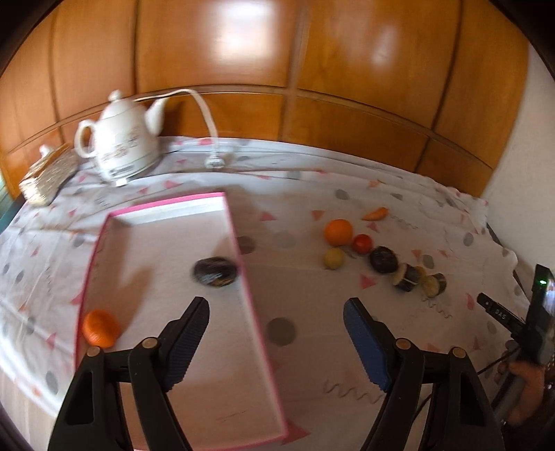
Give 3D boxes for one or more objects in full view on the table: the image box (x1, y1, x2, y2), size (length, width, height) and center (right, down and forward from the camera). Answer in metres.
yellow lemon: [323, 248, 345, 270], [0.025, 0.021, 0.017], [0.071, 0.042, 0.259] m

